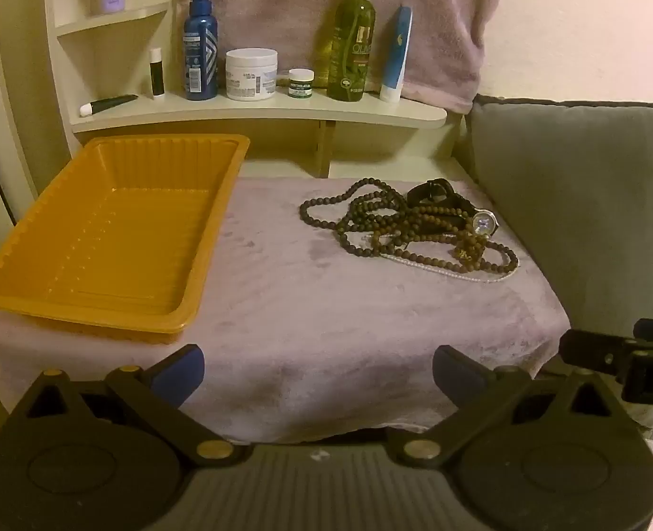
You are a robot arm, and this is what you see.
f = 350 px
depth from camera for the pale lilac cloth at (309,303)
Measure in centimeters. Reply in plain English.
Answer:
30.3 cm or so.
Of the orange tray at (105,236) and the shelf at (257,115), which has the smaller depth? Reply in plain English.
Answer:
Closer: the orange tray
the depth at the spot at (267,174)? Measure in centimeters. Reply in plain English.
Answer:
Approximately 45.7 cm.
Work out how far the pale lilac cloth at (309,303) is from the orange tray at (105,236). Measure in centimeters. Reply in plain English.
Answer:
They're about 23.5 cm apart.
